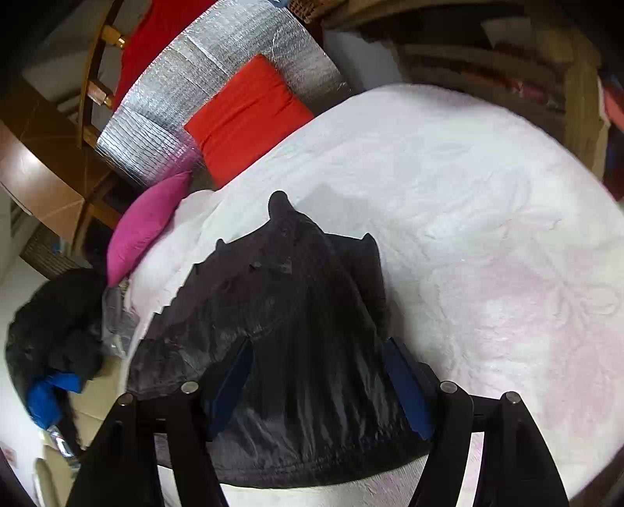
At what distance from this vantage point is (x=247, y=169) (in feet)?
2.03

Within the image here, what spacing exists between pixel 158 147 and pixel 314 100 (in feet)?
2.26

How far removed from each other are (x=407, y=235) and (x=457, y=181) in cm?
9.0

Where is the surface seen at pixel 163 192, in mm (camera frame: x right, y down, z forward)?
(-509, -274, 661)

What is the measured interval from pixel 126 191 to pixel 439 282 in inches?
50.71

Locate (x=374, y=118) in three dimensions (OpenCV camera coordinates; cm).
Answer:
(11.4, -29.3, 37.3)

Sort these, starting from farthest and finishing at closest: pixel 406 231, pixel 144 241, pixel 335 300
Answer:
pixel 144 241 > pixel 406 231 > pixel 335 300

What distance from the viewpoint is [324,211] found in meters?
0.31

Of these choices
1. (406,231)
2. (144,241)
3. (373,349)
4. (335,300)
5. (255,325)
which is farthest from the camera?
(144,241)

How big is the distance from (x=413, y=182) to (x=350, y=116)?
0.30m

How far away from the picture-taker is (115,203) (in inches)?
31.10

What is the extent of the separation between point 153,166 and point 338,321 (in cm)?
113.9

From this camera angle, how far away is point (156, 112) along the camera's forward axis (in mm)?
650

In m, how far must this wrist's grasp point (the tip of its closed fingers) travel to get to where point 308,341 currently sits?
0.03

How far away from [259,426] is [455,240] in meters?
0.22

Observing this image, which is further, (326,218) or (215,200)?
(215,200)

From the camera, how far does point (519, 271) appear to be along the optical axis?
14.4 cm

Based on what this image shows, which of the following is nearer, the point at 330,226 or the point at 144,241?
the point at 330,226

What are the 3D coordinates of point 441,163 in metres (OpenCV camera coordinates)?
(0.152, -0.132, 0.237)

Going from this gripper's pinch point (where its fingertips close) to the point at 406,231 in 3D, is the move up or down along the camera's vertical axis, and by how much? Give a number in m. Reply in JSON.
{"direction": "up", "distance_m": 0.080}

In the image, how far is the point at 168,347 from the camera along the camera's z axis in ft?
0.89

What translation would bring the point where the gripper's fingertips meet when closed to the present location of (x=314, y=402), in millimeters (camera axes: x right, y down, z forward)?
(-1, 42, 2)

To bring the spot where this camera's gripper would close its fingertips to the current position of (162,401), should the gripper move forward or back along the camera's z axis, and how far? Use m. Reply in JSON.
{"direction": "back", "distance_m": 0.065}

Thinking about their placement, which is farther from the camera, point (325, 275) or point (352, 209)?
point (352, 209)

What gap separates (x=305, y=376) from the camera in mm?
143

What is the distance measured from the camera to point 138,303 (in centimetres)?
70.5

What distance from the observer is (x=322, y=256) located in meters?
0.19
